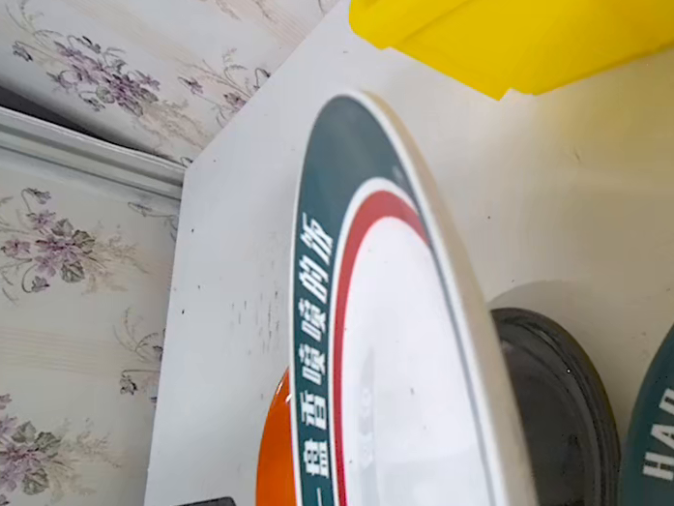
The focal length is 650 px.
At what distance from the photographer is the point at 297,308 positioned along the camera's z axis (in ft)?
0.720

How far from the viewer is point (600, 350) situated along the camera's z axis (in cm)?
25.6

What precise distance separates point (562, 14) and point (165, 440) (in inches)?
24.44

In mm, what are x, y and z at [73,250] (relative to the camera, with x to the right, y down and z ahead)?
(-282, 2, 884)

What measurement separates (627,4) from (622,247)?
0.296 ft

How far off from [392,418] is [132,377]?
742mm

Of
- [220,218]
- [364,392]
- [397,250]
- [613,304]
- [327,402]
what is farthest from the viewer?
[220,218]

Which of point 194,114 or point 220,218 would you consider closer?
point 220,218

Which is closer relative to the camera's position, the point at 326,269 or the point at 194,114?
the point at 326,269

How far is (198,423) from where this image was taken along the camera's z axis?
67.4 cm

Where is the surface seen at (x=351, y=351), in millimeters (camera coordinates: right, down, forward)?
(6, 26, 191)

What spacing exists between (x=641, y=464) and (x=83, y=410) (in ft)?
2.408

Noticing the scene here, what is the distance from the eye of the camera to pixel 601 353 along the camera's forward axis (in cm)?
25.4

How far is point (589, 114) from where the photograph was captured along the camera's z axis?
29.4cm

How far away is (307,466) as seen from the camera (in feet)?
0.736

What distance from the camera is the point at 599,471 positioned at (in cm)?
22.7

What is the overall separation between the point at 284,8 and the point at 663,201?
491 mm

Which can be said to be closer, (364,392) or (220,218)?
(364,392)

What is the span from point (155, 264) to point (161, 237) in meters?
0.036

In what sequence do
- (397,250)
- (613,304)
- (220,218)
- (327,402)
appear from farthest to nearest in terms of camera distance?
(220,218)
(613,304)
(327,402)
(397,250)

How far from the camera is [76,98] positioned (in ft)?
2.902

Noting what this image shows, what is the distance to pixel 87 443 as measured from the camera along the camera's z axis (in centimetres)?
82.6

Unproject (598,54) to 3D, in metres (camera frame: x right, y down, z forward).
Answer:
(0.115, -0.083, 0.276)
